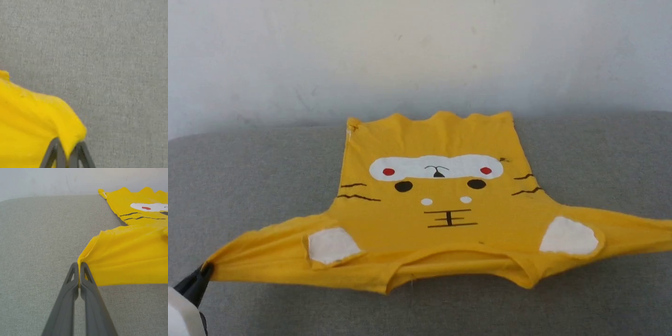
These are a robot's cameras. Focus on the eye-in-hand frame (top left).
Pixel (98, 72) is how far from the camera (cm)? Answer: The camera is 25.7 cm from pixel (98, 72).
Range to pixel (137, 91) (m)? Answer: It's about 0.250 m away.
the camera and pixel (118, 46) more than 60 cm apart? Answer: No
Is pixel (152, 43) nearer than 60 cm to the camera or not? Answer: Yes
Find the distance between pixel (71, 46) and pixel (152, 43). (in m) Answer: Roughly 0.092 m.
